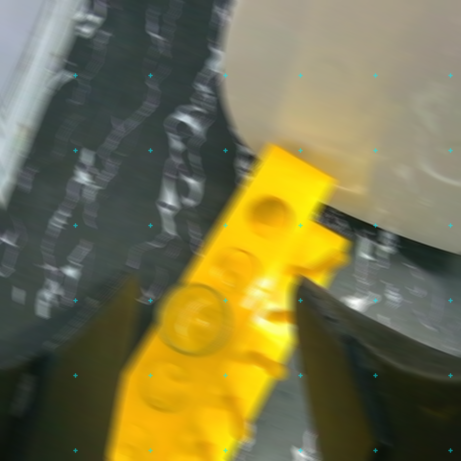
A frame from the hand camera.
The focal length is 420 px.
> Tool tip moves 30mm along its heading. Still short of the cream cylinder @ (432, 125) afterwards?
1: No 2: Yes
2
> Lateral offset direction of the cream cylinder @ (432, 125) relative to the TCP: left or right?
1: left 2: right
2
